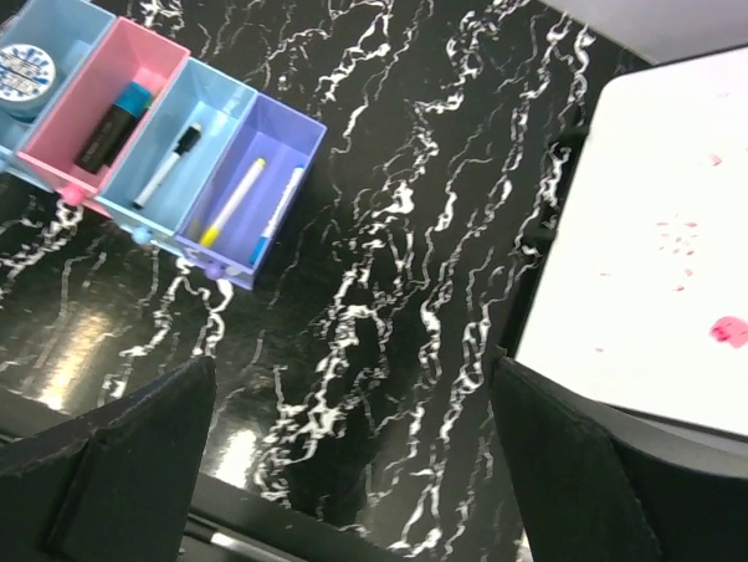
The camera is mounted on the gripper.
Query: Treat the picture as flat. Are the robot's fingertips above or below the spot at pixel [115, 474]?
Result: The robot's fingertips appear above the spot at pixel [115, 474] in the picture.
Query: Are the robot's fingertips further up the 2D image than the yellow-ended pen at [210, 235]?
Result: No.
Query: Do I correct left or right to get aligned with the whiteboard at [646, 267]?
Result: To bring the tool in line with the whiteboard at [646, 267], nudge it right.
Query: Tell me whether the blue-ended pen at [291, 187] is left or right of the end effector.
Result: Compared with the jaws, the blue-ended pen at [291, 187] is off to the left.
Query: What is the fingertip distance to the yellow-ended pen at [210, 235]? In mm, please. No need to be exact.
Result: Distance from the claw tips to the yellow-ended pen at [210, 235] is estimated at 393 mm.
